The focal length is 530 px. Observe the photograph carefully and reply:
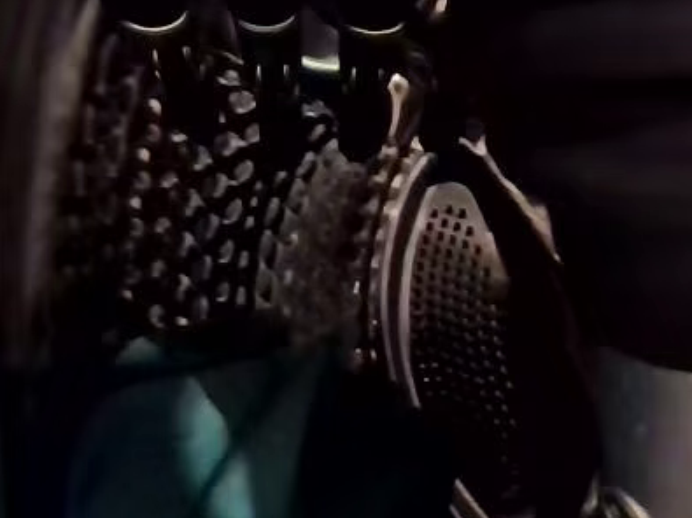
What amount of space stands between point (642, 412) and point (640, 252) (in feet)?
0.084

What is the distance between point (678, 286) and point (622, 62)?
3.9 cm

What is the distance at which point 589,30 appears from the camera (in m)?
0.057

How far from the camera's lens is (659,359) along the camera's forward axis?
7.6cm

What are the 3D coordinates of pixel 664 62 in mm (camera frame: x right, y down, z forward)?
(38, -23, 59)

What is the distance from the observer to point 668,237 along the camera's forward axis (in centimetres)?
7.3

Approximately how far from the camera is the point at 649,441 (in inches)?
3.18

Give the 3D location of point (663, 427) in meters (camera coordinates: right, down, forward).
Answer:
(0.048, 0.025, 0.079)

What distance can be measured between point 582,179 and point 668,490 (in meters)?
0.052

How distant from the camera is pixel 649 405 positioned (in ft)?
0.257

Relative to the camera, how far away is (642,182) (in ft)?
0.224

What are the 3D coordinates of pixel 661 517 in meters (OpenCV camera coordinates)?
(0.049, 0.040, 0.082)

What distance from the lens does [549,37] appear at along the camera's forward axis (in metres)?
0.058

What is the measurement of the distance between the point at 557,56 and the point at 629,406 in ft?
0.179

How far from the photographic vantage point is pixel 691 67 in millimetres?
59

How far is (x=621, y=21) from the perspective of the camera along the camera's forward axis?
57mm

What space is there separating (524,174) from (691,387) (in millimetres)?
40
